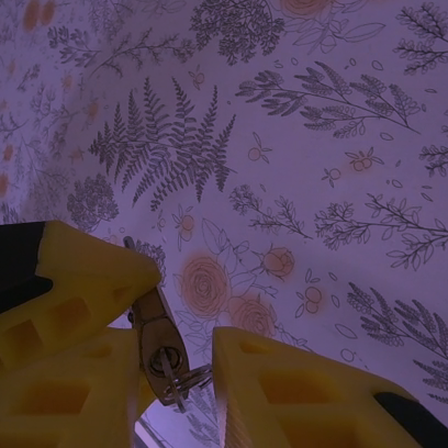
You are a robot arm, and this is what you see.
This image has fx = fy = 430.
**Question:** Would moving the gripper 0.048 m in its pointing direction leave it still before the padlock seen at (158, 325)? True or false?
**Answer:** false

